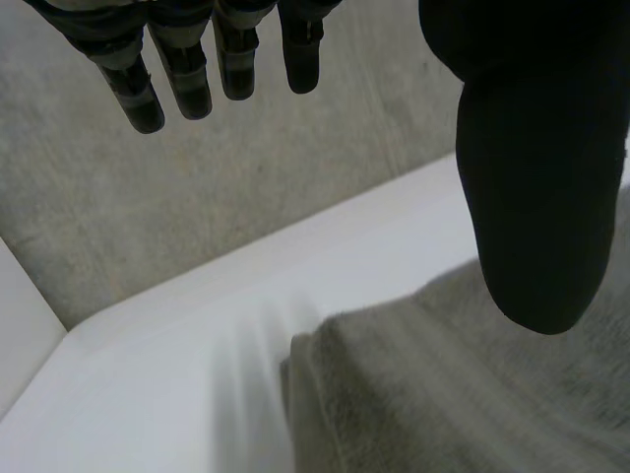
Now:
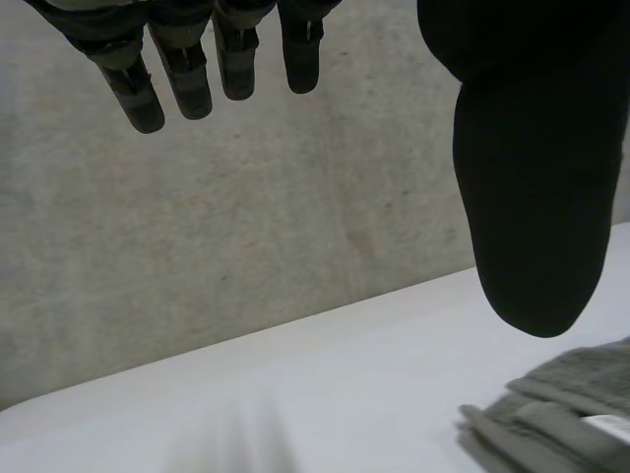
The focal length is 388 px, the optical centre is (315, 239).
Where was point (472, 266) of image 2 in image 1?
hidden
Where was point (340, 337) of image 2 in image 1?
[395, 212]
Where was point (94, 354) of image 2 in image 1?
[147, 263]
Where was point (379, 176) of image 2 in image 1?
[412, 30]
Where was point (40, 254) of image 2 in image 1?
[66, 171]
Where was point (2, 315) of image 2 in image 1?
[49, 238]
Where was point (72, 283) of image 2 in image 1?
[107, 196]
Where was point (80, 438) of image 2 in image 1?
[164, 337]
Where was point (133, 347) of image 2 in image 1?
[183, 251]
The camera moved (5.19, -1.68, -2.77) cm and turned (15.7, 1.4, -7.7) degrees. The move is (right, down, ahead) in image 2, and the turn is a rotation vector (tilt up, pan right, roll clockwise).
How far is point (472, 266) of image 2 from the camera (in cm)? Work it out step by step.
In image 1: hidden, so can't triangulate
Depth by eye ≈ 74.3 cm
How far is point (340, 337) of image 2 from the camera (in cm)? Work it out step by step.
In image 1: (395, 212)
Lens distortion: small
With the camera's turn undone = (395, 212) rotated by (-15.7, -1.4, 7.7) degrees = (382, 330)
Shift in x = 382 - 340 = 42 px
Pixels from centre = 382 - 315 = 67 px
Depth = (focal length * move right - pixels from centre * move ahead) / shift = (388 * 5.19 - 67 * (-2.77)) / 42 = (2013.72 - (-185.59)) / 42 = 2199.31 / 42 = 52.4 cm
